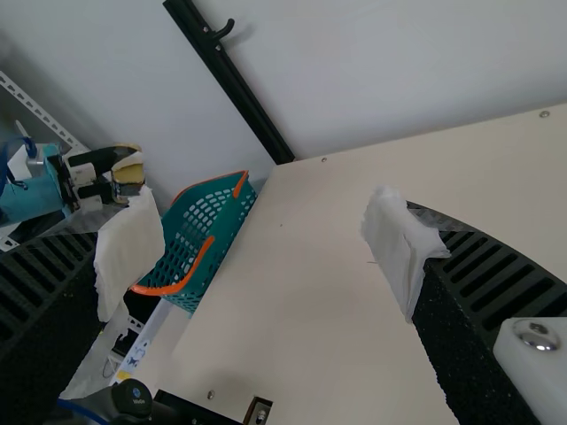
the depth at the surface at (407,160) (centimetres)? Round it. Spell it out. -> sixty-nine centimetres
the depth at the surface at (147,118) (centimetres)? Round it. Spell it out. -> one hundred twelve centimetres
the depth at the surface at (456,212) (centimetres)? Round it. Spell it out. -> fifty-five centimetres
the depth at the surface at (105,109) (centimetres)? Round it. Spell it out. -> one hundred seventeen centimetres
the depth at the surface at (120,127) (centimetres)? Round it. Spell it out. -> one hundred twenty-one centimetres
the depth at the surface at (366,376) (centimetres)? Round it. Spell it out. -> forty-six centimetres
Can you tell if the surface at (226,67) is more than 40 centimetres away from the camera? Answer yes or no. -> yes
